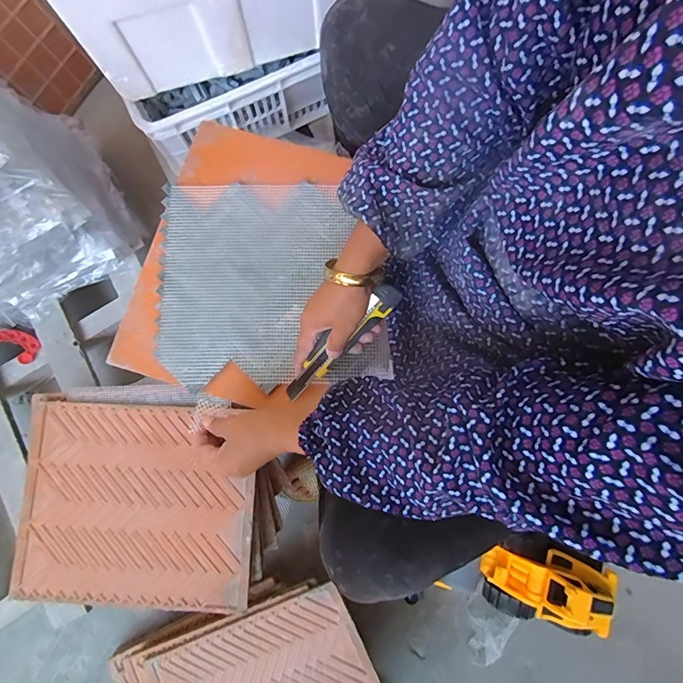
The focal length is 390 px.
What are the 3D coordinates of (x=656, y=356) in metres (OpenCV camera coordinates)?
(0.144, 0.007, 0.178)

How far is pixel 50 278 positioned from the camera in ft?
2.083

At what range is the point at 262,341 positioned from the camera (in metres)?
0.482

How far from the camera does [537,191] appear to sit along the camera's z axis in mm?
258

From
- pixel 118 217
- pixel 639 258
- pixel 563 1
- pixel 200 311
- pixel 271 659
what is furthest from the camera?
pixel 118 217

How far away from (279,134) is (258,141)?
24.8 cm

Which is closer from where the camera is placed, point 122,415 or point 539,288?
point 539,288

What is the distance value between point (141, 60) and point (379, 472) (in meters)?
0.624

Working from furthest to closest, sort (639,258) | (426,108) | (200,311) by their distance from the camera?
(200,311) → (426,108) → (639,258)

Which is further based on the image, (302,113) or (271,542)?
(302,113)

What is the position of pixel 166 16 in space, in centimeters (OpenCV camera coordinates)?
(-22.0, -40.8, 48.7)

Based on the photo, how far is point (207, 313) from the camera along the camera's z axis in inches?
19.25

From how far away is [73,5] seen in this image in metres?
0.439

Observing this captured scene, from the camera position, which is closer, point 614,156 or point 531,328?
point 614,156

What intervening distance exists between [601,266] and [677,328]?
62mm

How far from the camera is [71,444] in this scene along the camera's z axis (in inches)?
22.80

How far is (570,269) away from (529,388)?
84 mm

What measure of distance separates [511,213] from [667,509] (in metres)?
0.198

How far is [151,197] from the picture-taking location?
83.2 cm

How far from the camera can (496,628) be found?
1.923ft

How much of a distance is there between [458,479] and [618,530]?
92 mm

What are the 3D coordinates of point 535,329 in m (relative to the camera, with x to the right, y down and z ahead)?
(0.163, -0.010, 0.326)

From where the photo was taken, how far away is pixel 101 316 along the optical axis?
2.374ft
